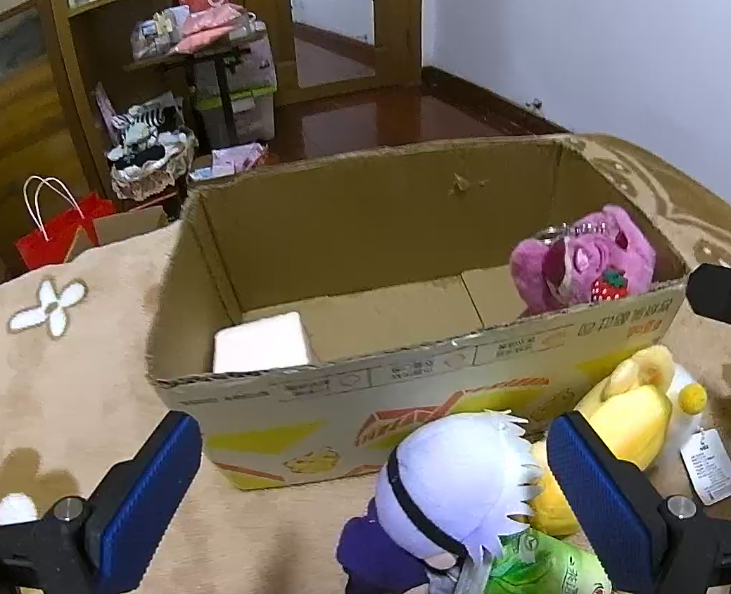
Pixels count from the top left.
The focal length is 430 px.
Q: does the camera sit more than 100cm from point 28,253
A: no
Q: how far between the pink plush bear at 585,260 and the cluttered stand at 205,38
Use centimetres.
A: Roughly 106.1cm.
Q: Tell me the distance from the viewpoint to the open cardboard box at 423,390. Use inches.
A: It's about 6.7in away.
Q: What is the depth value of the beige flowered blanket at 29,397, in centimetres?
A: Approximately 26.2cm.
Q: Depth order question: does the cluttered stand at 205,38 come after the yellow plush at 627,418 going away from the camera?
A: yes
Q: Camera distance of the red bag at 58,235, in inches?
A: It's about 27.6in away.
